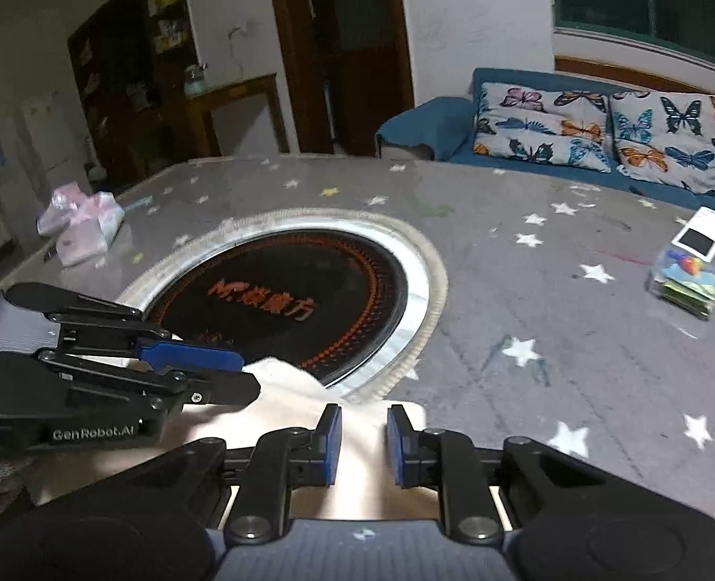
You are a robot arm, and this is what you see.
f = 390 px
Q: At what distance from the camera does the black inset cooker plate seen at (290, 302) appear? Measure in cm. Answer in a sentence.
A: The camera is 30.4 centimetres from the black inset cooker plate seen at (290, 302).
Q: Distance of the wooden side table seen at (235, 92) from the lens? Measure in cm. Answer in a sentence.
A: That's 206.9 centimetres.
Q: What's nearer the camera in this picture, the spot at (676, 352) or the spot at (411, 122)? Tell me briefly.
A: Looks like the spot at (676, 352).
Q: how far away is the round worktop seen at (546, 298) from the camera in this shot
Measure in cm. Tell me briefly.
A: Depth: 25.8 centimetres.
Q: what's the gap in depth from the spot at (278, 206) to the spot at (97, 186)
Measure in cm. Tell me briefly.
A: About 306.2 centimetres.
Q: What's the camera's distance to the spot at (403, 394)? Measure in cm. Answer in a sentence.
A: The depth is 20.9 centimetres.
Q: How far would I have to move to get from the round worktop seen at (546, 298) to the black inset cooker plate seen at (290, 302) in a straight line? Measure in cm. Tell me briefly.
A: Around 19.5 centimetres.
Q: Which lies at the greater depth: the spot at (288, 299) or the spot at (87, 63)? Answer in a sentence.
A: That's the spot at (87, 63).
